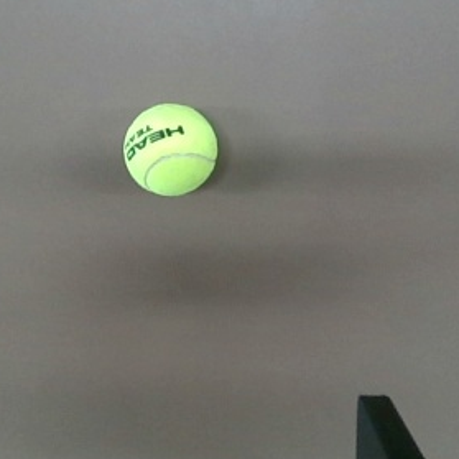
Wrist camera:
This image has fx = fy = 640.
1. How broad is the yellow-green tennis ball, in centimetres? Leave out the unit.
6.4
